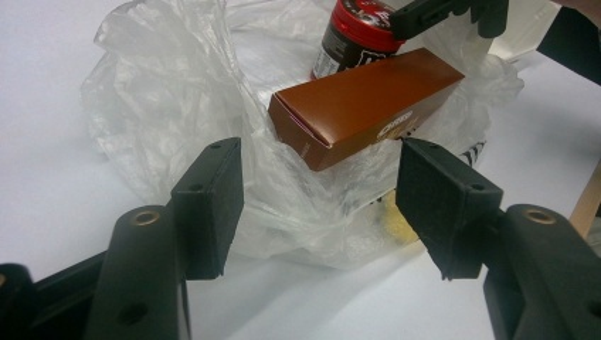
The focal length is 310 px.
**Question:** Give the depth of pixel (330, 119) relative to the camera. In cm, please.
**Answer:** 17.6

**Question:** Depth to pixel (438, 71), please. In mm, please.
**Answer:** 257

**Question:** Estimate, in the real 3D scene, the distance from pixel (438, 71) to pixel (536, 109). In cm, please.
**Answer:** 25.0

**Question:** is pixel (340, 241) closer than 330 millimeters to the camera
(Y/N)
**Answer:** Y

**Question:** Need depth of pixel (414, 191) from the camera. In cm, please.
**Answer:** 10.1

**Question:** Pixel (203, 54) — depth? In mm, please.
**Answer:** 124

